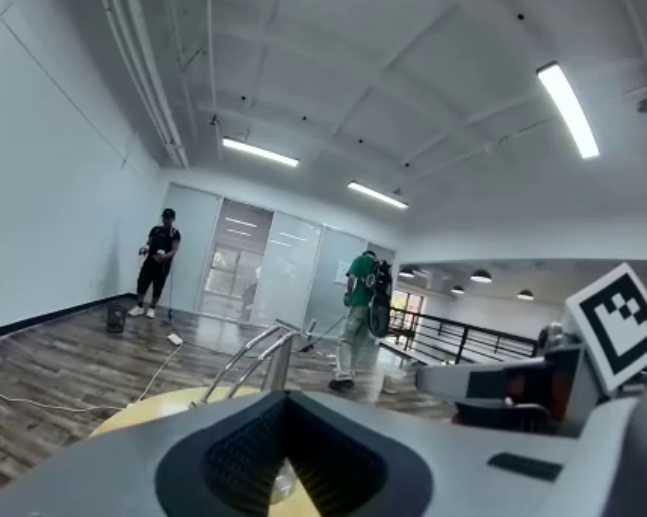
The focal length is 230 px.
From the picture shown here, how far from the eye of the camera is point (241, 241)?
4.42m

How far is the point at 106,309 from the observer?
91.38 inches

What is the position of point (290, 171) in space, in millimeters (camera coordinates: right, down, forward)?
(-675, -1925, 4862)

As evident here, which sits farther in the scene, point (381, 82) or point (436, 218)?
point (436, 218)

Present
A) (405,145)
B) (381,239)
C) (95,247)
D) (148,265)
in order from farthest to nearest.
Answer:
(381,239)
(405,145)
(148,265)
(95,247)

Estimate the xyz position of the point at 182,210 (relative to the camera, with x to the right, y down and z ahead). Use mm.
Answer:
(-2753, -998, 3949)

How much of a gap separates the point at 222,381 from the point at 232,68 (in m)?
4.15

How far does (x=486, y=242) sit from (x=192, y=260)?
553.5 cm

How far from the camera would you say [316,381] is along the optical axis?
2405mm

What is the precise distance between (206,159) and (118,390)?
448.1cm

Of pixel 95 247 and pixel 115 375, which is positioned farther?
pixel 95 247

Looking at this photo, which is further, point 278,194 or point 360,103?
point 278,194

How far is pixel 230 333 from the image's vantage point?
3.33 m

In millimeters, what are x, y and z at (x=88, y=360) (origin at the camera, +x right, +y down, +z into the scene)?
(-1871, 812, 1145)

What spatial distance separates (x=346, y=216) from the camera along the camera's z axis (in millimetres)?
5306

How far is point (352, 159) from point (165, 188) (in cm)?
375.8

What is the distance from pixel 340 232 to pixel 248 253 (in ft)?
6.96

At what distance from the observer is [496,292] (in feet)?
21.04

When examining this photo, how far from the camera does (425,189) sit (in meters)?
5.05

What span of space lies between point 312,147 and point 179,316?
13.397 feet

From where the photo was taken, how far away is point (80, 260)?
1849 mm

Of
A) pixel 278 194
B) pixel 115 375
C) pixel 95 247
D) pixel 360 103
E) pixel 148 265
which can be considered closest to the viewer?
pixel 115 375

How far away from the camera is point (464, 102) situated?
2759 millimetres
